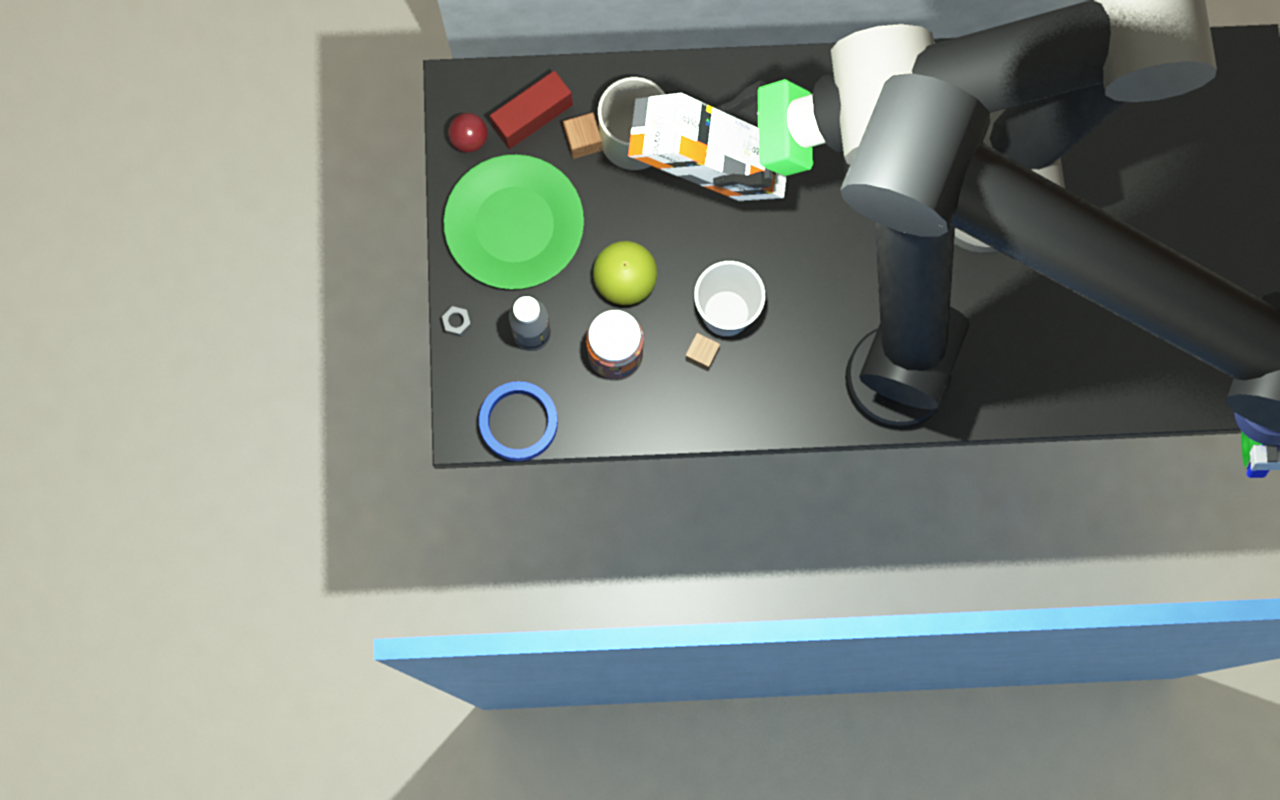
Operator: Hey, which is nearer the camera, the spot at 330,328 or the block at pixel 702,352? Answer in JSON.
Robot: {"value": "block at pixel 702,352"}
Operator: Please estimate how far the spot at 552,211 lies from the block at pixel 702,352. I need it in m. Answer in JSON.
Robot: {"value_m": 0.27}
Operator: I'm wondering how far the bottle at pixel 530,324 is from the nut at pixel 453,313. I need it in m. Answer in JSON.
Robot: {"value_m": 0.14}
